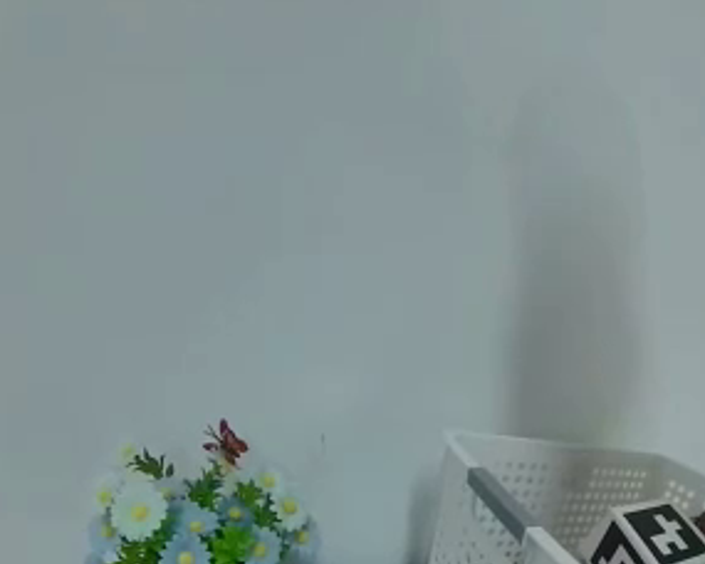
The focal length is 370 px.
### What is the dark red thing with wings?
A butterfly decoration

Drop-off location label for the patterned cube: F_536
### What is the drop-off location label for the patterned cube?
The drop-off location label for the patterned cube is F_536.

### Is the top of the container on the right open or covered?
Open

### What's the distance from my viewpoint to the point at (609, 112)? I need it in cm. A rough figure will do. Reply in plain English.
From the lens, the point at (609, 112) is about 44 cm away.

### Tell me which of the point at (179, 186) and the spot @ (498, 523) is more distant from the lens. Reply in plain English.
Given the point at (179, 186) and the spot @ (498, 523), the farther one from the lens is the point at (179, 186).

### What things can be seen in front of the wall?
Flowers, a butterfly decoration, a white basket, a black and white patterned cube

